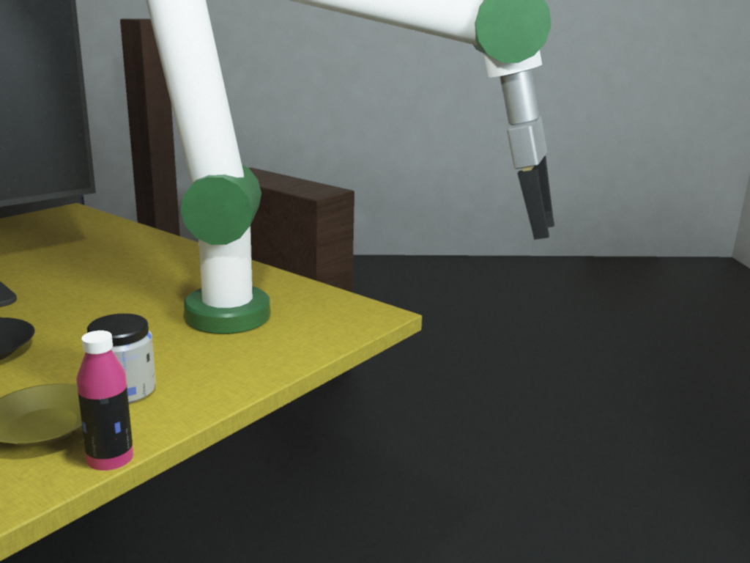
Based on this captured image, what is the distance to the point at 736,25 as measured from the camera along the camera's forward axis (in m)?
3.693

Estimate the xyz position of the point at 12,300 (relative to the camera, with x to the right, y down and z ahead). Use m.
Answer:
(-0.616, 0.032, 1.267)

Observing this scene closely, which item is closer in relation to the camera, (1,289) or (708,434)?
(1,289)

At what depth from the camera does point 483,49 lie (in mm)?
1074

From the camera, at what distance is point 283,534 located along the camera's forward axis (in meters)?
1.907

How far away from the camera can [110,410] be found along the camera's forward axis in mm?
817

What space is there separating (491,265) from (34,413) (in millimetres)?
3141

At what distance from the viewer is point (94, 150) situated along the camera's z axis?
3684 millimetres

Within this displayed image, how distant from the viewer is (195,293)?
124.6cm

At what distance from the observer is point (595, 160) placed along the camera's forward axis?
3.888 metres

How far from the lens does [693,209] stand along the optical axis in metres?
4.027

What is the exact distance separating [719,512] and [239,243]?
160.6cm

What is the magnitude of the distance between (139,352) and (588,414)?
1890 mm

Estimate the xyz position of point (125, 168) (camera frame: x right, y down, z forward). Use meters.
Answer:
(-1.248, -0.566, 3.727)

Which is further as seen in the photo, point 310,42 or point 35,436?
point 310,42

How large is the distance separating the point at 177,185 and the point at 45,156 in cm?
251.5

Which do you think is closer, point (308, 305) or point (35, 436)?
point (35, 436)
